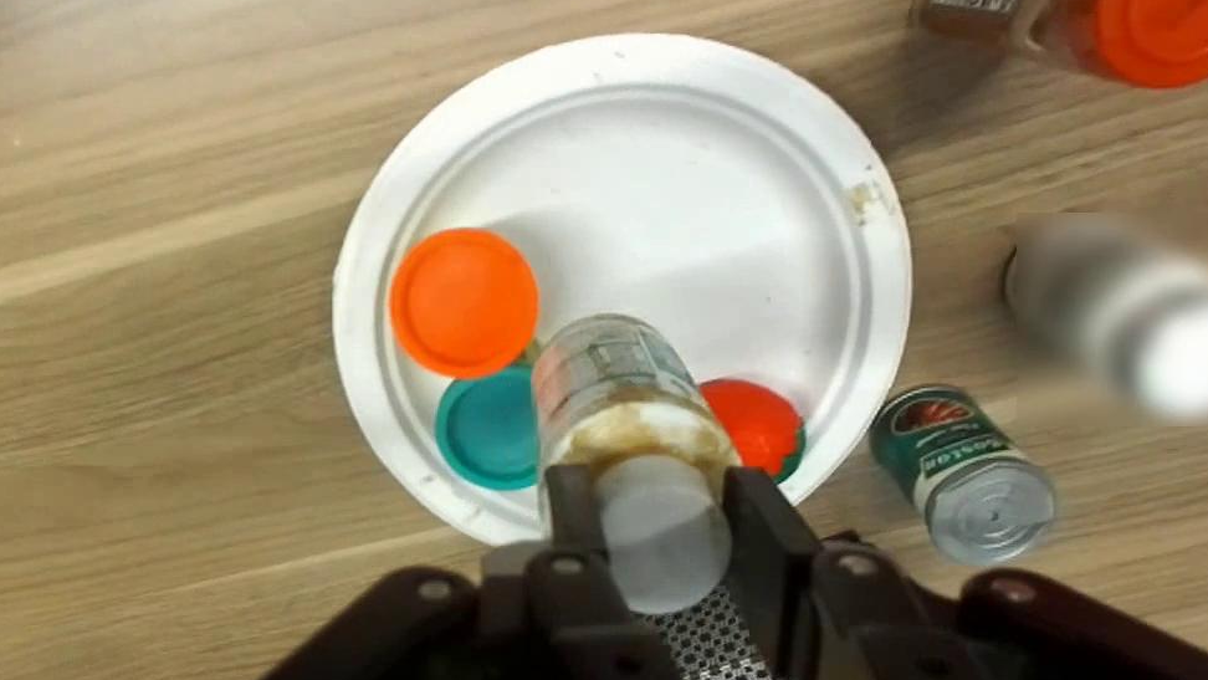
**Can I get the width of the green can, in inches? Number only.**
1.8

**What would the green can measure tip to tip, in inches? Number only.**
3.0

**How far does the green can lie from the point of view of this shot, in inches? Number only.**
12.9

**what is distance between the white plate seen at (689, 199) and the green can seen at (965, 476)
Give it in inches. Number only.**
5.6

